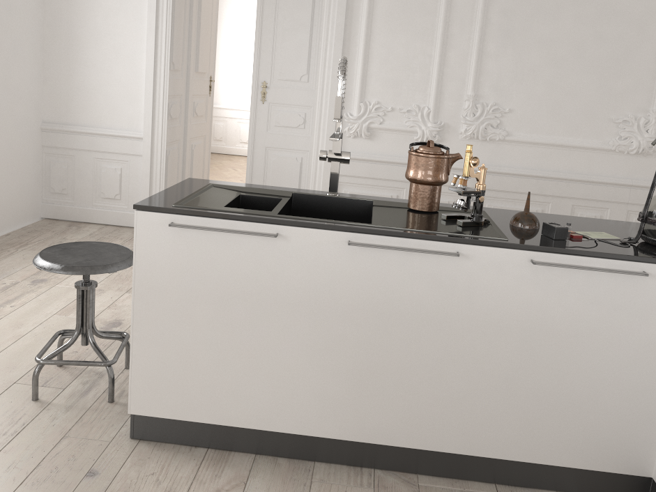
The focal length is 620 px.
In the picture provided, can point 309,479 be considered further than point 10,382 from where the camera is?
No

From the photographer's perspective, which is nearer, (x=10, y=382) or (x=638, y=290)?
(x=638, y=290)

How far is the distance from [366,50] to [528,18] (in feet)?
4.15

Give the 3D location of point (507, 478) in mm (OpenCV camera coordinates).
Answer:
(639, 824, 2274)

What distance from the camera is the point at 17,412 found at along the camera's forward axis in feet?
8.08

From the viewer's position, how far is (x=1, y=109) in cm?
449

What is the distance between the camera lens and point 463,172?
2.26 m

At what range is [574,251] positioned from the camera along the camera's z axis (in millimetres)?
2041

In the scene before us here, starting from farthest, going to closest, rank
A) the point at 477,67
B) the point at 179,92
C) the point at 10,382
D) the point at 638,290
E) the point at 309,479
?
1. the point at 179,92
2. the point at 477,67
3. the point at 10,382
4. the point at 309,479
5. the point at 638,290

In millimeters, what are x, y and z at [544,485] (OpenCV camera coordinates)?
(771, 846, 2268)

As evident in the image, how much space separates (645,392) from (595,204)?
3032mm

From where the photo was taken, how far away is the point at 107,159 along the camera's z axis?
5113 mm

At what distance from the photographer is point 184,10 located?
520 cm

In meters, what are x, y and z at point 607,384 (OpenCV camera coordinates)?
(0.96, 0.47, 2.15)

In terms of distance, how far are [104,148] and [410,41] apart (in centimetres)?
264

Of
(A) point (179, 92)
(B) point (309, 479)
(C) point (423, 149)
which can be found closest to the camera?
(B) point (309, 479)

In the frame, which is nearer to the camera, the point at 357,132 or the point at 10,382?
the point at 10,382

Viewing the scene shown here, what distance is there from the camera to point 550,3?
452cm

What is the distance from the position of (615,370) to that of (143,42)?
4203mm

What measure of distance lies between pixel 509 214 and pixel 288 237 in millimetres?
994

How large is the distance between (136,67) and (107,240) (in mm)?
1409

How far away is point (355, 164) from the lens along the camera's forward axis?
194 inches

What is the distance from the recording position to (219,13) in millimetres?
9734
